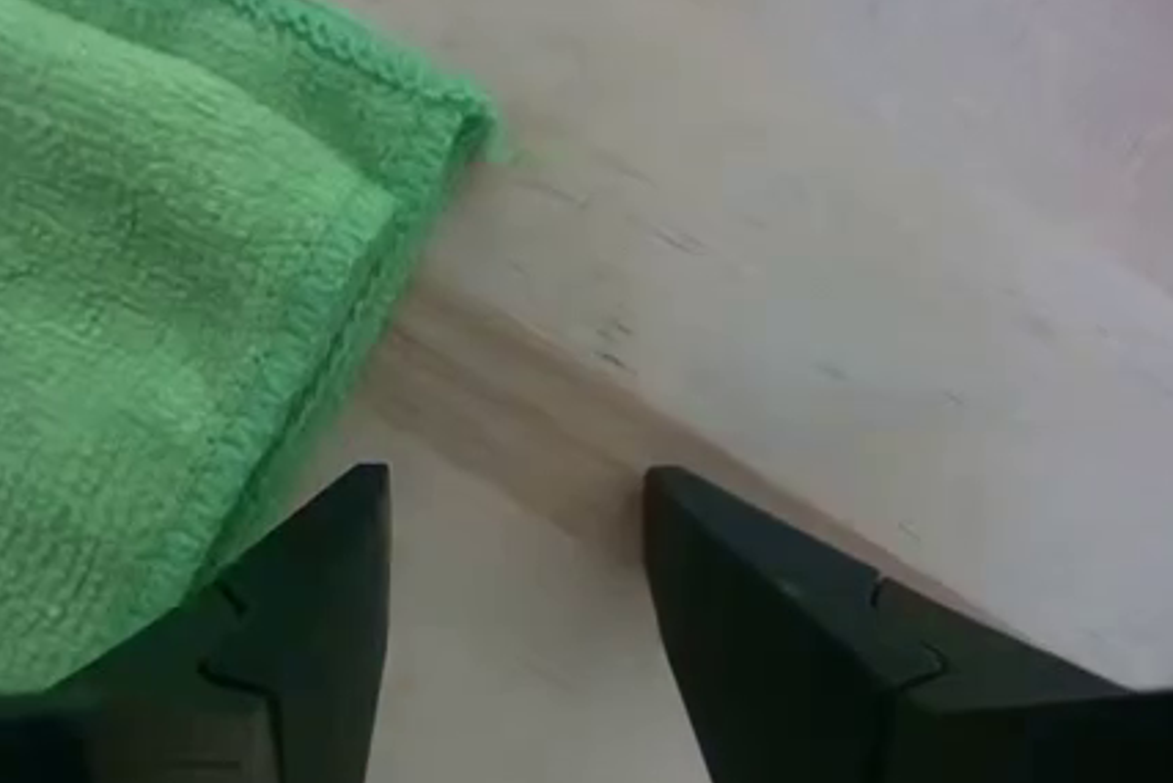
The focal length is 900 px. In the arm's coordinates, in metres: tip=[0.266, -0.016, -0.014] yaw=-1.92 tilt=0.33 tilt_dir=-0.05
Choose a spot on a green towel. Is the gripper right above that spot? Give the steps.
Green towel: pixel (15, 177)
Where the gripper would land: (542, 504)
Offset right in the picture: about -0.061 m
Offset up in the picture: about 0.039 m
Picture right, in the arm's axes = (cos(yaw), sin(yaw)) = (cos(-1.92), sin(-1.92)) = (-0.342, -0.940)
Picture up, in the arm's axes = (-sin(yaw), cos(yaw)) = (0.940, -0.342)
Move = offset right * picture right + offset up * picture up = -0.061 * (-0.342, -0.940) + 0.039 * (0.940, -0.342) = (0.058, 0.044) m
Goal = tip + move = (0.266, -0.016) + (0.058, 0.044) = (0.324, 0.028) m
Distance to move = sqrt(0.058^2 + 0.044^2) = 0.073 m
Lined up (within 0.02 m)? 0.073 >= 0.02, so no
